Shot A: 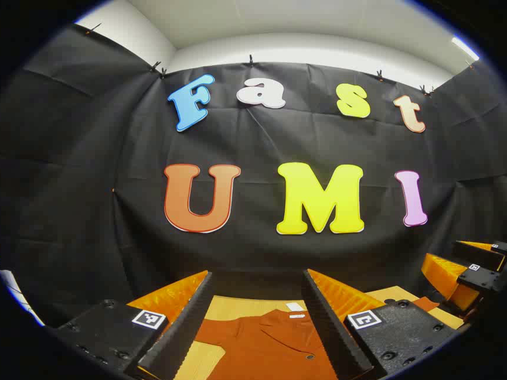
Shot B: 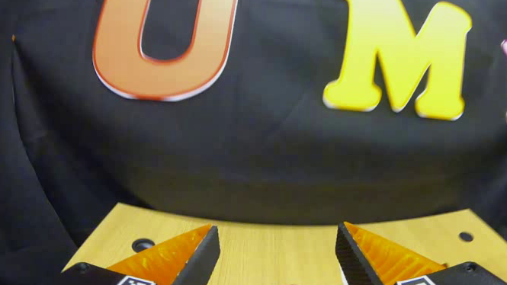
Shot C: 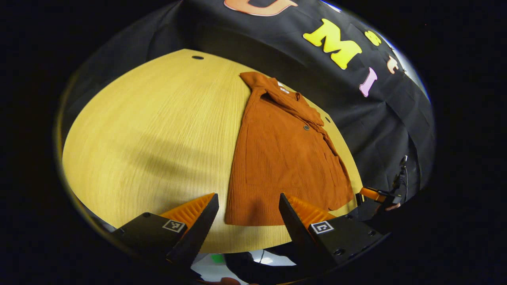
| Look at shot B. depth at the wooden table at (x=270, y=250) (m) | 0.524 |
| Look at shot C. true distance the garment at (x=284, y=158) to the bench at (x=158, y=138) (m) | 0.235 |
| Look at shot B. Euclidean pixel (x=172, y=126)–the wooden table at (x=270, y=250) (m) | 0.383 |
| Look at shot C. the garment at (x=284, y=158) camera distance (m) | 0.260 |
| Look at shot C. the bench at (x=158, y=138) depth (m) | 0.147 |
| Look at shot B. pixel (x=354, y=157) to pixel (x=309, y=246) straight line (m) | 0.274 |
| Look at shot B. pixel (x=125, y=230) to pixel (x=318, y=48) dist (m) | 0.647 |
